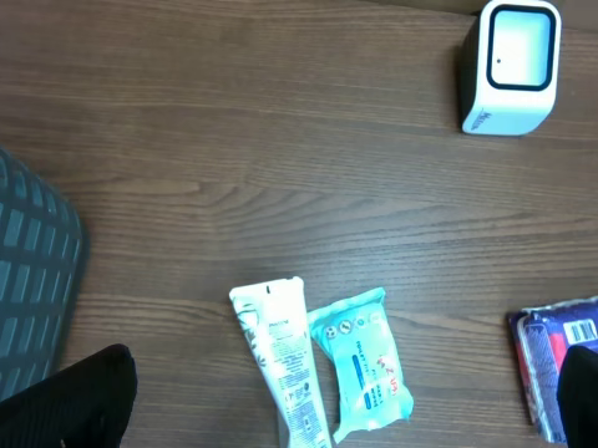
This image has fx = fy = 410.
1. If I'm looking through this camera, how far away is the point at 261,222? No need to be exact.
0.44 meters
2. Check whether the distance from the camera to the point at 143,317 exceeds 0.8 meters.
no
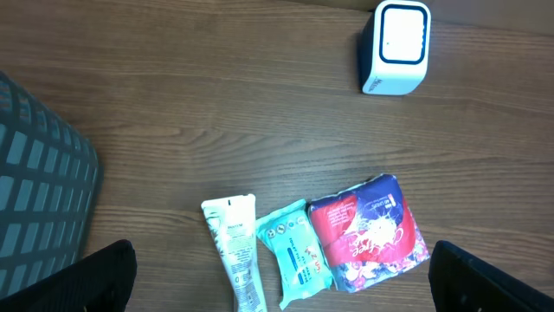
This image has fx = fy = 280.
3. If I'm looking through this camera, how far away is the point at 282,228? No need to be exact.
0.39 meters
4. Check whether the distance from the camera to the point at 112,136 exceeds 0.26 meters.
yes
